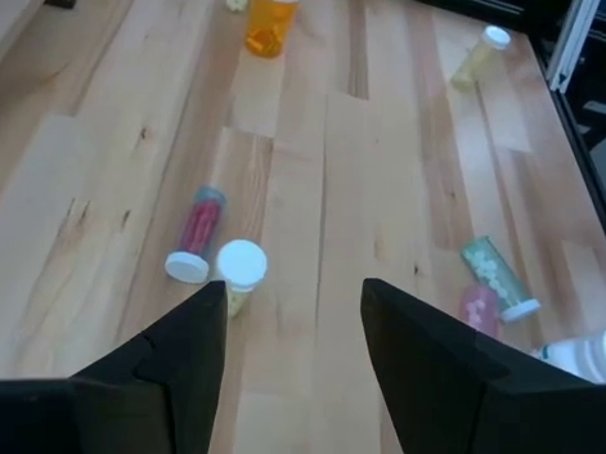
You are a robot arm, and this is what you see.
> Suppose the image is a map with north at the top. Is the pink bottle located at x=479, y=299 north of the yellow bottle located at x=493, y=41?
no
> Would a depth camera at this viewpoint give the white cap located at x=188, y=268 a greater depth reading than the yellow bottle located at x=493, y=41?
no
> Moving a pointer rightward across the image, is the yellow bottle located at x=493, y=41 reached after the white cap located at x=188, y=268?
yes
> Picture a shutter sliding up over the image from the bottom. Which gets covered first: the white cap located at x=188, y=268 or the yellow bottle located at x=493, y=41?
the white cap
> If a person described the pink bottle located at x=479, y=299 as being to the left of the white cap located at x=188, y=268 here, did they get it right?
no
> A time-of-flight sensor at the camera times light round trips. Which gives the longer round trip: the yellow bottle located at x=493, y=41 or the white cap located at x=188, y=268?
the yellow bottle
